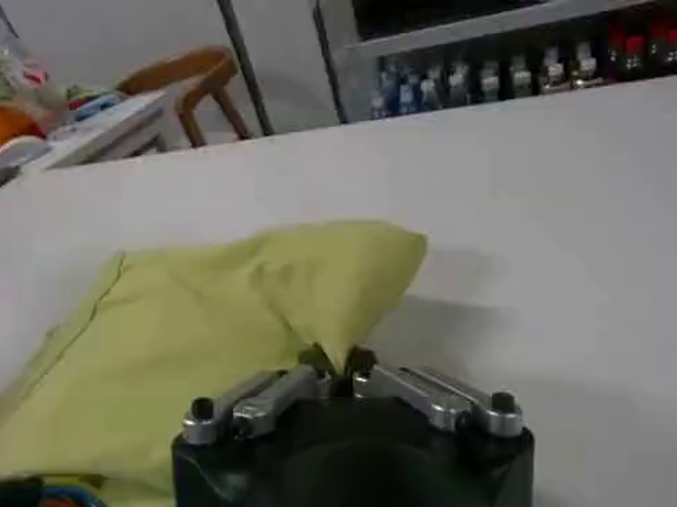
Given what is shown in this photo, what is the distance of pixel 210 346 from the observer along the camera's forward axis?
0.28m

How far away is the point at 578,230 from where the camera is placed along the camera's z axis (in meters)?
0.28

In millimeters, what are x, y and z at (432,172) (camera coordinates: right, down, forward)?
(78, -67, 387)

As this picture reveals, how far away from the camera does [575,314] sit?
9.01 inches

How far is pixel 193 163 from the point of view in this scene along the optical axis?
572mm

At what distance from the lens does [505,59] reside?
1248 mm

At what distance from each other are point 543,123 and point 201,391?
355mm

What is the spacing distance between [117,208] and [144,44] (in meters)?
1.84

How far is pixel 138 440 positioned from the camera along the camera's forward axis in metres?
0.23

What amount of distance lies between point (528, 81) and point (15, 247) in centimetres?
110.0

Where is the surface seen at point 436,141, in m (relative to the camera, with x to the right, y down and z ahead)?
(0.092, -0.106, 0.435)

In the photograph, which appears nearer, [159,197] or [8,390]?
[8,390]

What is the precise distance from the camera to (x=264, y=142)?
1.843ft

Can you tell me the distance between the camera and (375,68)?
137.4 centimetres

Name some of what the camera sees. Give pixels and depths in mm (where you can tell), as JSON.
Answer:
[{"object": "fabric", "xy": [335, 352]}, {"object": "cloth", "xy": [225, 331], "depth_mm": 283}]

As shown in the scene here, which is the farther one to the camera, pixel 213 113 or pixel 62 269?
pixel 213 113

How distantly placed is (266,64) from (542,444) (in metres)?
1.96
